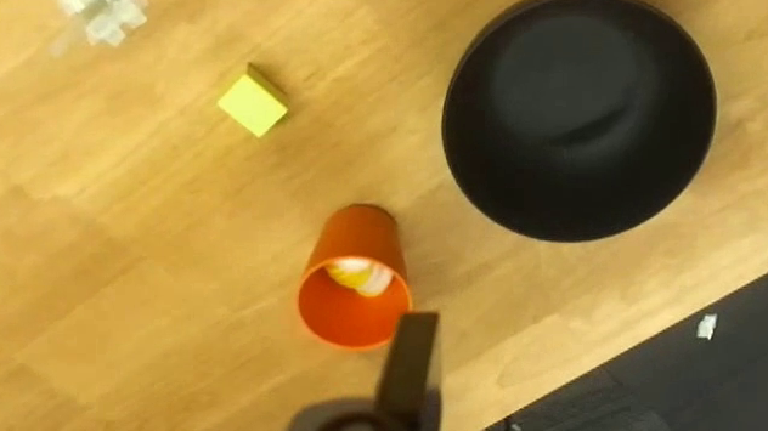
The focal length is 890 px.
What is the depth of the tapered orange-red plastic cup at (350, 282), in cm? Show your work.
Physical span ≈ 9.8 cm
Opposite edges: (337, 212), (363, 349)
Apparent span = √((363 - 337)² + (349 - 212)²) = 139 px
Distance = focal length · physical span / apparent span = 890 · 9.8 / 139 = 62.7 cm
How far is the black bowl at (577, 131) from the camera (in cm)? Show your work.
Physical span ≈ 17.0 cm
Opposite edges: (444, 116), (715, 116)
Apparent span = 715 - 444 = 271 px
Distance = focal length · physical span / apparent span = 890 · 17.0 / 271 = 55.8 cm
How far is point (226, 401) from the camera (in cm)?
74.4
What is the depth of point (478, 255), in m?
0.679
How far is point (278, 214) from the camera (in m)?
0.646
